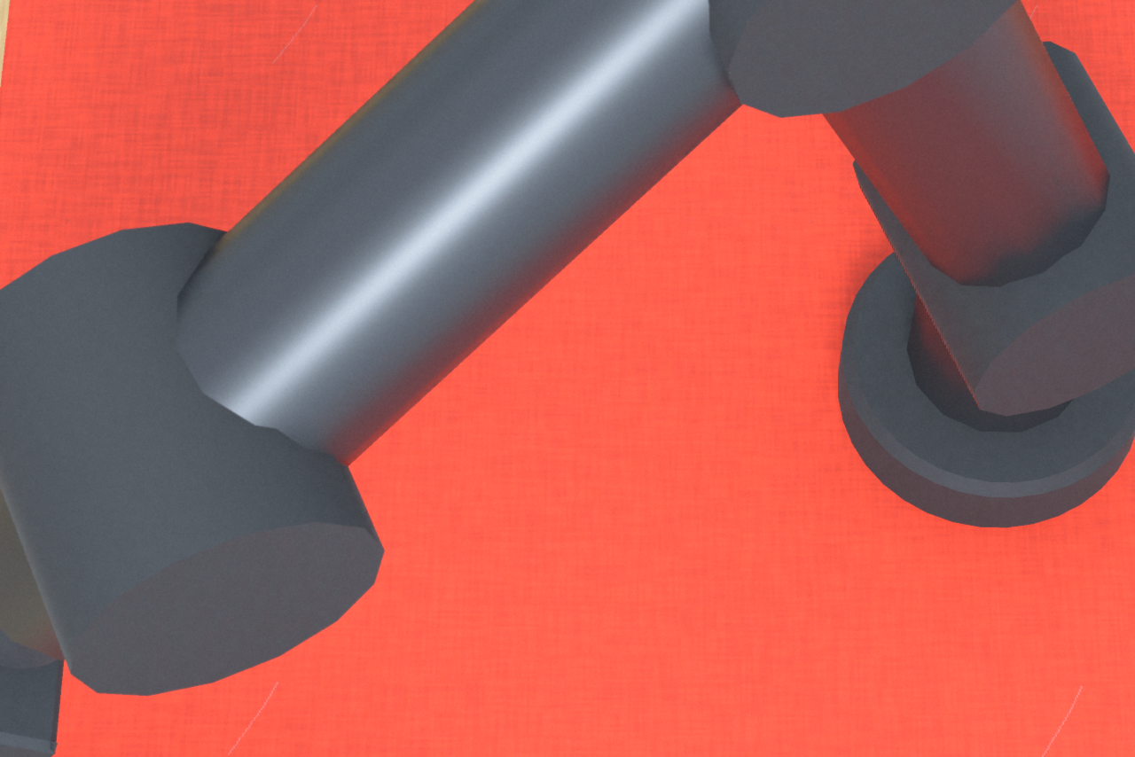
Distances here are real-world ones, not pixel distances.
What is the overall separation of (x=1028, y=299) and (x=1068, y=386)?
67mm

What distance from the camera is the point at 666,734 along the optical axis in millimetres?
1060

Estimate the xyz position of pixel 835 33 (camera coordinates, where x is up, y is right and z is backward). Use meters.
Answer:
(0.084, 0.065, -0.737)

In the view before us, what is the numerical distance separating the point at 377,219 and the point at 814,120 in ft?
1.480

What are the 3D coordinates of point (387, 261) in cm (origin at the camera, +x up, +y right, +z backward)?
(2.9, -4.4, -74.4)

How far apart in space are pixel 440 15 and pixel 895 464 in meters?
0.267

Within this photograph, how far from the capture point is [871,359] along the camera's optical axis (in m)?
1.083

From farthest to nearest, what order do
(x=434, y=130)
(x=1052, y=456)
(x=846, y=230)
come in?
1. (x=846, y=230)
2. (x=1052, y=456)
3. (x=434, y=130)

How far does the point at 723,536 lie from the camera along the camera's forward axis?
1092 mm

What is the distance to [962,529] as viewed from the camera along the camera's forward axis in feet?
3.582

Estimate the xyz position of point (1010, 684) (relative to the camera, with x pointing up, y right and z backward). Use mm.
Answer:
(-108, 156, -1066)

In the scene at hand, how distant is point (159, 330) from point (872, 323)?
1.294 ft

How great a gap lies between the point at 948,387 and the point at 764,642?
11.2cm

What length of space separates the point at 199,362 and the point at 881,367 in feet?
1.270

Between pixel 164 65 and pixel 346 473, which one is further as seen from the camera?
pixel 164 65

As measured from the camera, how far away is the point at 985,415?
1.058m

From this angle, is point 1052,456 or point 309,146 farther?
point 309,146

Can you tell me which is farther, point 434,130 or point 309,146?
point 309,146

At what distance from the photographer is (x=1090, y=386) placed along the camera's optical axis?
1.017 metres

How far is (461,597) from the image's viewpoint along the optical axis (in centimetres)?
108.4

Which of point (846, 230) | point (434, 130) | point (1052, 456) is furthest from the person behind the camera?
point (846, 230)

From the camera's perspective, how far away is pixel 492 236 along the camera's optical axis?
2.444 ft

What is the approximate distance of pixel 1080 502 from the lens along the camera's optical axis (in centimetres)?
108.8
